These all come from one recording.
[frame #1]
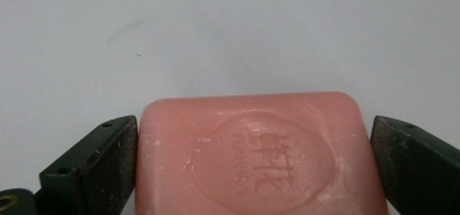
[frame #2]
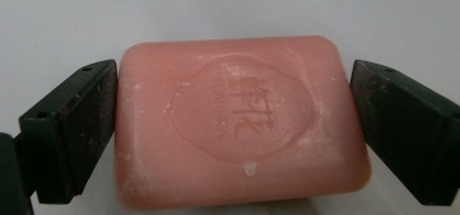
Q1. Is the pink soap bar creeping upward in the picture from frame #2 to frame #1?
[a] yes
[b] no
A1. [b] no

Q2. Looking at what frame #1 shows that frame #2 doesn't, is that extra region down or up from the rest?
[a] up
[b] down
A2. [a] up

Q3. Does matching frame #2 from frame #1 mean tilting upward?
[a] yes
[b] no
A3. [b] no

